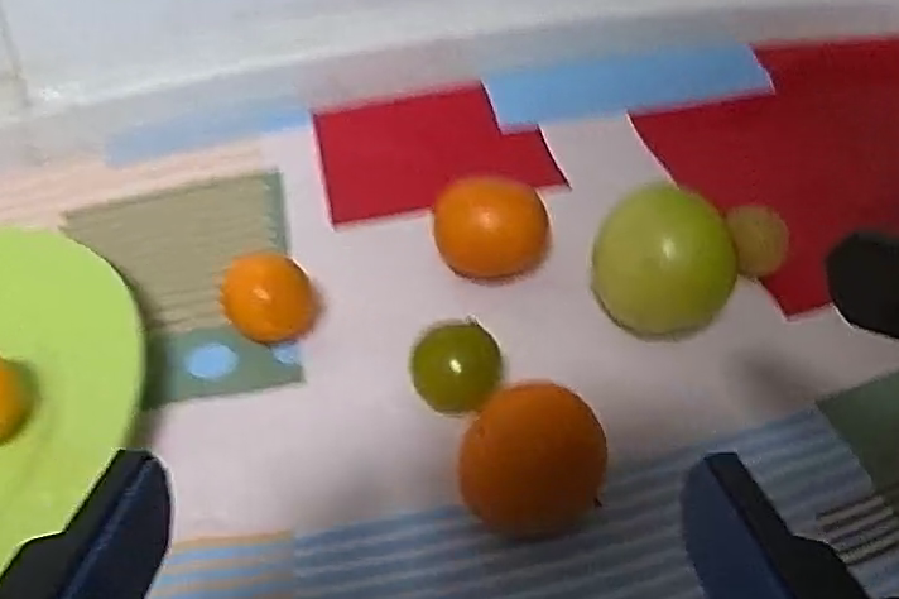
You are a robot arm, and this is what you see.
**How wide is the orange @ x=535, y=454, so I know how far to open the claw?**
0.038 m

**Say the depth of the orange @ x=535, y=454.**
0.185 m

